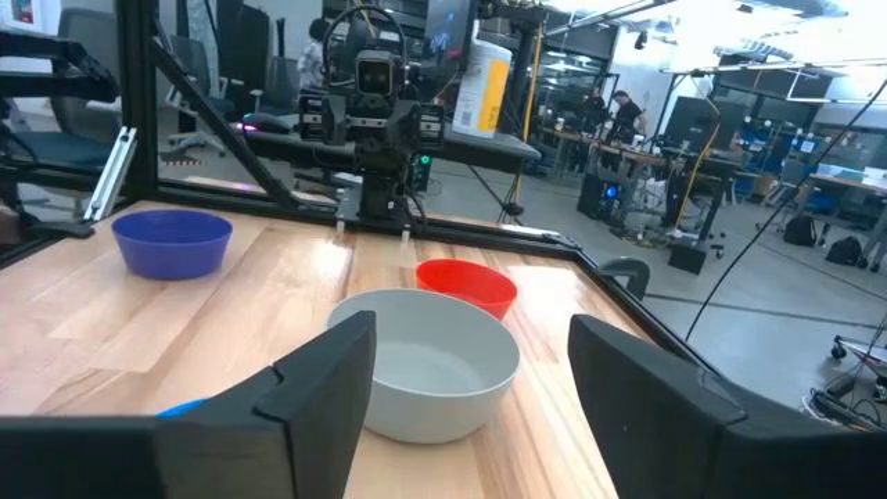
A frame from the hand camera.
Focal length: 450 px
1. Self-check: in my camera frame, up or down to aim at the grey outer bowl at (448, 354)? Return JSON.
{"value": "down"}
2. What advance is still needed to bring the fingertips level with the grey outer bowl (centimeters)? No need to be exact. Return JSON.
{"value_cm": 27}
